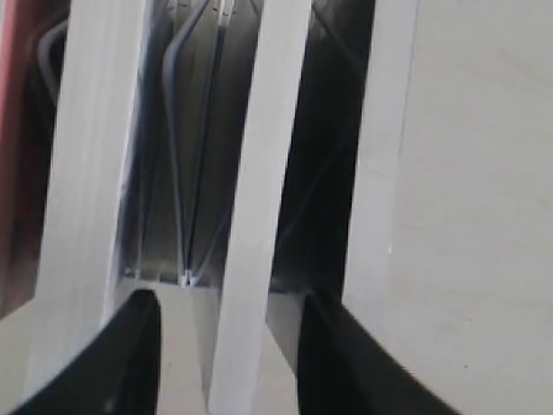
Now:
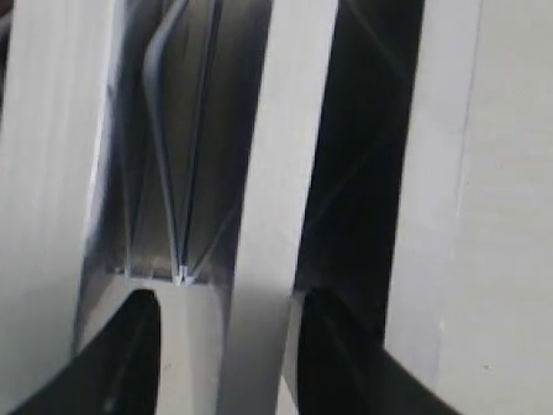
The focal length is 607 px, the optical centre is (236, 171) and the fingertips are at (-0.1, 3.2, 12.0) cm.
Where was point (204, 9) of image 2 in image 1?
[208, 38]
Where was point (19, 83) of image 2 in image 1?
[73, 67]
